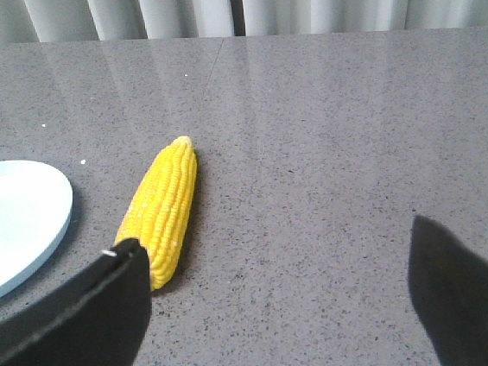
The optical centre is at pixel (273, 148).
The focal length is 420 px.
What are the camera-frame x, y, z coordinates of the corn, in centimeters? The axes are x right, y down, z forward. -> (-9.2, 5.5, 33.7)
